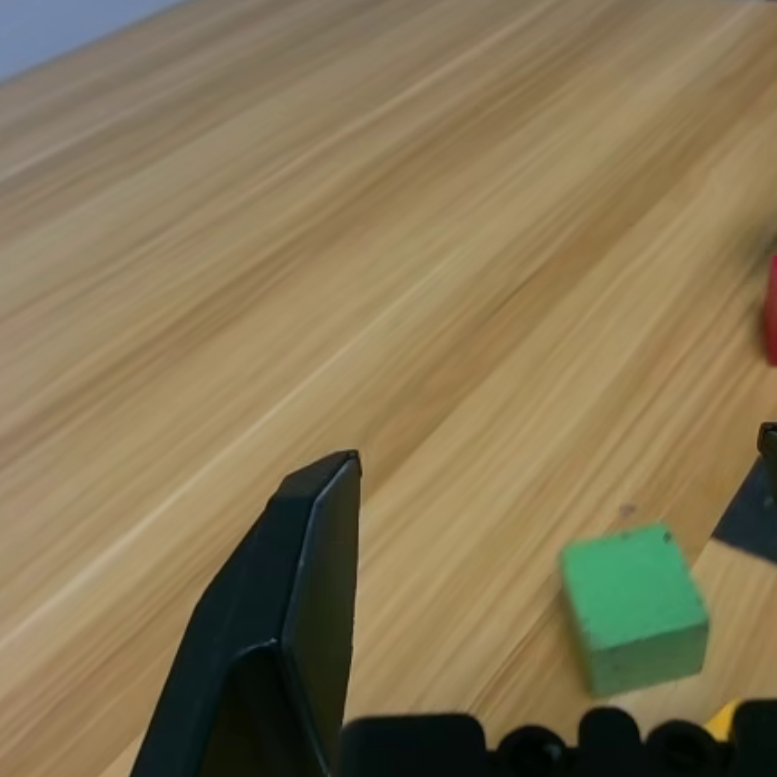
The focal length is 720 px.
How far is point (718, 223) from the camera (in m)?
0.430
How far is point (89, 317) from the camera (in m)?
0.422
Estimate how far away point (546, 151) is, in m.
0.502
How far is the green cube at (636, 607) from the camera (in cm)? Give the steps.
True size ≈ 5.3 cm
Edges: (617, 534), (657, 684)
Apparent size = √((657 - 617)² + (684 - 534)²) = 155 px
Distance from the camera = focal length · true size / apparent size = 720 · 5.3 / 155 = 24.6 cm
